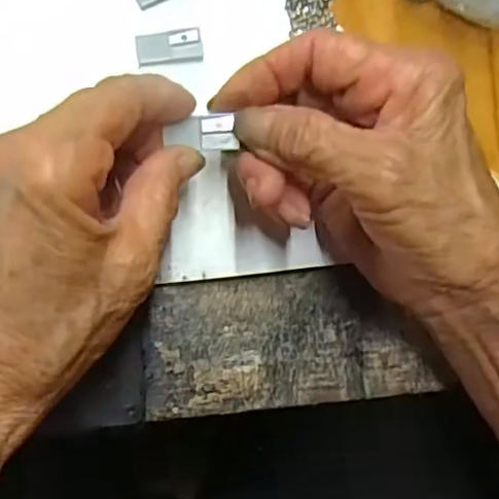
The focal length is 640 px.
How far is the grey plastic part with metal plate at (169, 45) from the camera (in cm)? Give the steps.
Opposite edges: (136, 51), (202, 44)
True span ≈ 2.8 cm
Apparent span = √((202 - 136)² + (51 - 44)²) = 66 px
Depth = focal length · true span / apparent span = 640 · 2.8 / 66 = 27.2 cm
